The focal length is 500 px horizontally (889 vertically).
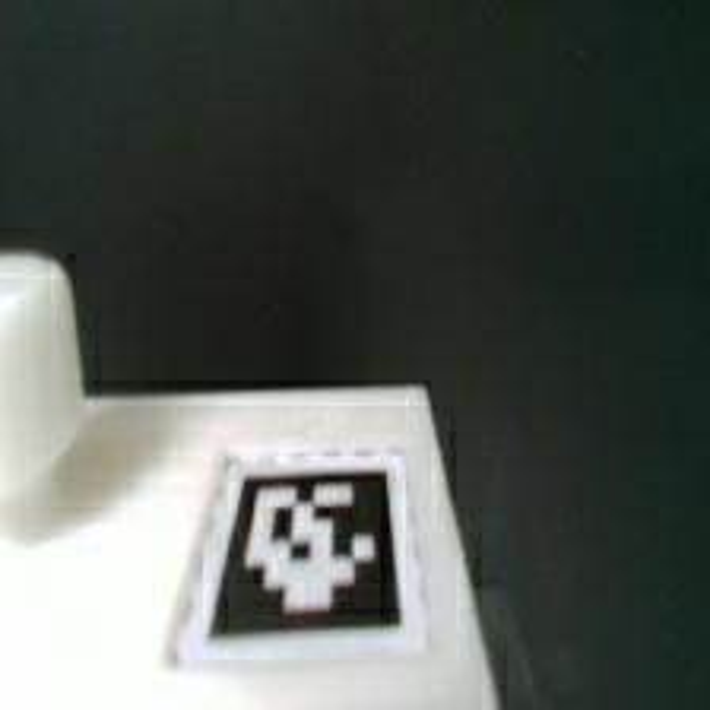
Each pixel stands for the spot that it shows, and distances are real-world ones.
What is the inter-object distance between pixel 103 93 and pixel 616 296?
5.38 inches

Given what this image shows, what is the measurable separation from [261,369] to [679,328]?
116 millimetres

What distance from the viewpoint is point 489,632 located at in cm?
15.5

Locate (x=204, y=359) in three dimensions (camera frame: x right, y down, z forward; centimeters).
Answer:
(-4.2, 0.2, 13.7)

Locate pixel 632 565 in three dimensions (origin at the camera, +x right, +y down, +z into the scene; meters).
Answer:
(0.083, 0.037, 0.153)

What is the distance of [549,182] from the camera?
13.1cm

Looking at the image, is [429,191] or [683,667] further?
[683,667]

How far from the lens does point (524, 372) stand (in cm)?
14.0

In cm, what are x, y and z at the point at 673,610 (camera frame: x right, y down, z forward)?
(9.8, 4.6, 15.6)

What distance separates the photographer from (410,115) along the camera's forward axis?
0.416 ft

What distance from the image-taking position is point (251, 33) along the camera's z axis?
0.401ft

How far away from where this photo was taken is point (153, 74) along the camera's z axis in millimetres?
123

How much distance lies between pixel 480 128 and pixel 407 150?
0.02 metres

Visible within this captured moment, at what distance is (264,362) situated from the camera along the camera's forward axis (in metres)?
0.14

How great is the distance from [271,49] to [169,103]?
0.086ft

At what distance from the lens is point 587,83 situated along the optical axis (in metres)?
0.13

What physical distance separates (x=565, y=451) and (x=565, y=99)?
5.6cm

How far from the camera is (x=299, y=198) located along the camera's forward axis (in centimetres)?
13.0

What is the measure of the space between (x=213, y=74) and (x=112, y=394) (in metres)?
0.06

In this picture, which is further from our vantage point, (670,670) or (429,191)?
(670,670)
